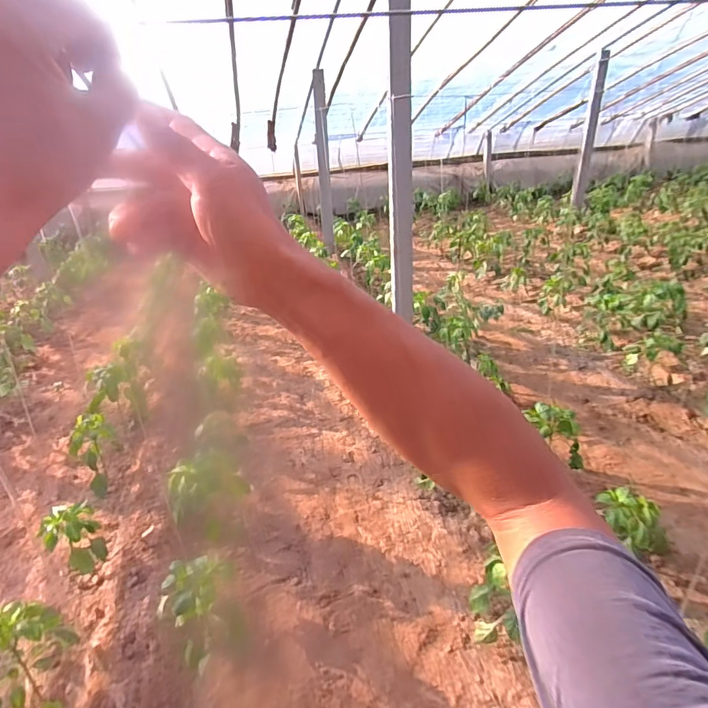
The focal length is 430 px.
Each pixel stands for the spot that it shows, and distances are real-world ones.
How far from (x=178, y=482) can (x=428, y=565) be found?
110.3 centimetres

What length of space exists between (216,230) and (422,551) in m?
1.986

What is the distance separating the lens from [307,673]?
62.17 inches

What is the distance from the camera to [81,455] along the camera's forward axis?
2229 mm

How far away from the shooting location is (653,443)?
2453mm

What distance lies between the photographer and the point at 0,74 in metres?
0.174

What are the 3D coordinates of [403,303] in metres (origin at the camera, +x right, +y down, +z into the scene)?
(0.303, -0.335, 2.809)

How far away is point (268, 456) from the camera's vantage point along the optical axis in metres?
2.480

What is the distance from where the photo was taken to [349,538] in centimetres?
202.4

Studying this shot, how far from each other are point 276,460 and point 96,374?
3.922ft

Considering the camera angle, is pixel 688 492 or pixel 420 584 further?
pixel 688 492

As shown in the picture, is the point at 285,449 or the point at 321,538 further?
the point at 285,449

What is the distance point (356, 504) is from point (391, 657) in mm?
667

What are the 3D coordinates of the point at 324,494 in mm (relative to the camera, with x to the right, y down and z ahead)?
(-164, 689, 2241)

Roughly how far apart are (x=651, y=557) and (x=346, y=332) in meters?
2.070

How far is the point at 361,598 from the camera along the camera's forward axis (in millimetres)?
1795

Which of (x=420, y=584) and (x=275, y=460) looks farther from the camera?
(x=275, y=460)

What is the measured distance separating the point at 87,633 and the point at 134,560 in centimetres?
27.1

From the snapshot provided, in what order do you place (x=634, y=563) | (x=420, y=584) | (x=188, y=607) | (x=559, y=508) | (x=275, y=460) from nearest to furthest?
(x=634, y=563)
(x=559, y=508)
(x=188, y=607)
(x=420, y=584)
(x=275, y=460)

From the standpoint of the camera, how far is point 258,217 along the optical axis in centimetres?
26.6

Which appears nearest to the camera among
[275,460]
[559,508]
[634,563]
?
[634,563]

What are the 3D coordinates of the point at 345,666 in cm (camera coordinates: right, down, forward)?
(-4.1, 105.9, 159.9)

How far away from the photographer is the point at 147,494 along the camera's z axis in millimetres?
2156
